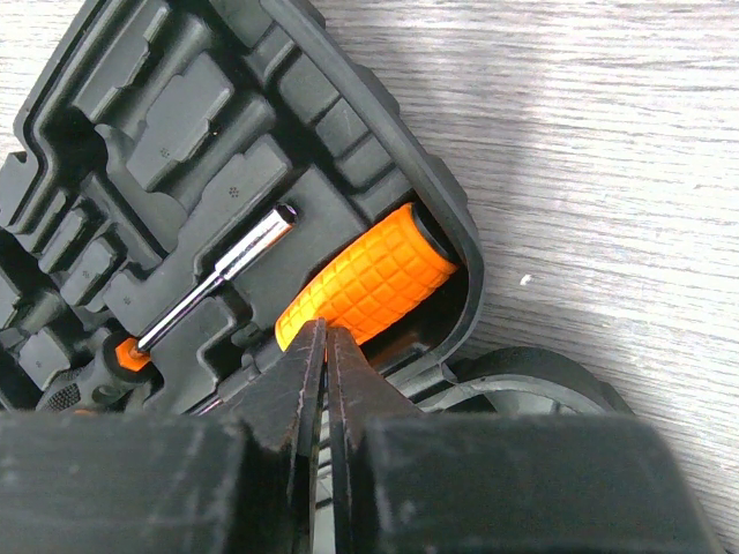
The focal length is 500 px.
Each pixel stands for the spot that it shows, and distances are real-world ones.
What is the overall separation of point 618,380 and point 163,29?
176mm

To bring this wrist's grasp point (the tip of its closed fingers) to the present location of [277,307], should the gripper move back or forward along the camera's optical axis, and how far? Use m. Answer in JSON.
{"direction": "forward", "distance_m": 0.021}

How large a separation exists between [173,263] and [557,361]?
0.433 ft

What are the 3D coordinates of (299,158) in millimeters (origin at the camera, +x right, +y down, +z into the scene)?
(-21, -35, 148)

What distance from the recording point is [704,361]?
0.488 feet

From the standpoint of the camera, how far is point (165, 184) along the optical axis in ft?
0.545

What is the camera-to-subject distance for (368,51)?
0.489 ft

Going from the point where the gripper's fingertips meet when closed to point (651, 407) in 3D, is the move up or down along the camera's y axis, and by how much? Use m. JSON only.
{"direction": "down", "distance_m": 0.023}

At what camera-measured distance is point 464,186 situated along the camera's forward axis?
154 millimetres

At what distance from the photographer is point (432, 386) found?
14.9cm

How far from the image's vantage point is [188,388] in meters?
0.196

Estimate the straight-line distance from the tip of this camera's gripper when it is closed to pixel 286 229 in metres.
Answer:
0.035

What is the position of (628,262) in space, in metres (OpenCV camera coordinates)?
(0.073, -0.004, 0.146)

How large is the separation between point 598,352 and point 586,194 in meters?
0.050

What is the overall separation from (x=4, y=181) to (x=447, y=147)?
166mm

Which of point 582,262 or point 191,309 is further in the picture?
point 191,309

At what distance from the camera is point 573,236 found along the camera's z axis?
0.149m

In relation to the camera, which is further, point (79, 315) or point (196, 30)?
point (79, 315)

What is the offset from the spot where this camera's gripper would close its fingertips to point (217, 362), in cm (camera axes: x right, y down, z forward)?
(-4.4, 1.5, 3.8)

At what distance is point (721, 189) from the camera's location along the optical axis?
0.435 feet

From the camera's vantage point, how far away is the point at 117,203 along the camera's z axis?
0.183 meters

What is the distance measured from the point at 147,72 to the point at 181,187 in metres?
0.038

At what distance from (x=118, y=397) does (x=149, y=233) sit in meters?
0.081

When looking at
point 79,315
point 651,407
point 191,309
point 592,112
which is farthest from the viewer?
point 79,315

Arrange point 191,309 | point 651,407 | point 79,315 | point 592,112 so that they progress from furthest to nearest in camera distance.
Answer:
point 79,315 > point 191,309 > point 651,407 > point 592,112

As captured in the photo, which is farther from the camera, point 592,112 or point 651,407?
point 651,407

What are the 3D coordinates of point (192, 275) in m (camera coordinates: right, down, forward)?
(-0.063, -0.001, 0.174)
